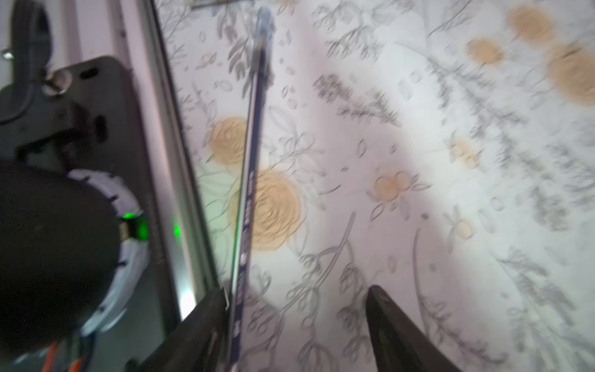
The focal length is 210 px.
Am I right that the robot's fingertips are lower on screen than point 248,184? Yes.
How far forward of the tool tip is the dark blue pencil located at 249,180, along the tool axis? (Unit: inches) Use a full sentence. Looking down the gripper's axis, the fingertips are behind the dark blue pencil located at 249,180 by 1.5 in.
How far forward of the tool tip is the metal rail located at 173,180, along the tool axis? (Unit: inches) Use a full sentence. Looking down the gripper's axis, the fingertips are behind the metal rail located at 173,180 by 1.5 in.
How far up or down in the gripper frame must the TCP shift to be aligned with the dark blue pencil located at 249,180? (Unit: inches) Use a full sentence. Looking through the wrist camera, the vertical separation between the gripper's forward line and the dark blue pencil located at 249,180 is 1.5 in up.
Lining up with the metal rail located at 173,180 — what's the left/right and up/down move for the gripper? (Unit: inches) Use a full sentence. The planar move that aligns the end effector with the metal rail located at 173,180 is 2.6 in left and 1.5 in up.
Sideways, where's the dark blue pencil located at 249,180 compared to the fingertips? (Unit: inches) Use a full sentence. Seen from the wrist camera, the dark blue pencil located at 249,180 is offset from the fingertips by 1.0 in left.
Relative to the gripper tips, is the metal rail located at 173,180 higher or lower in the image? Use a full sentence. The metal rail located at 173,180 is higher in the image.
